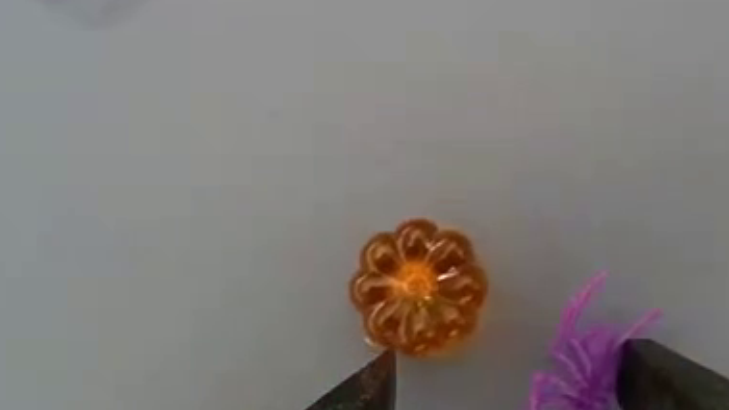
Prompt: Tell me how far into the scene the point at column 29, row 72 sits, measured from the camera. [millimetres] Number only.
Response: 131

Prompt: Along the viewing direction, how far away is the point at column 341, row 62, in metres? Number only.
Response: 0.119

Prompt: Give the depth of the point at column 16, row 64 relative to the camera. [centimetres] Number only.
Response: 13.2

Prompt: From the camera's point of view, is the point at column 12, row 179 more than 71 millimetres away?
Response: yep

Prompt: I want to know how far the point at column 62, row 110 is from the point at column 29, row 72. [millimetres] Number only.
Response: 10

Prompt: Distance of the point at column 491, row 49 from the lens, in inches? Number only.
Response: 4.5

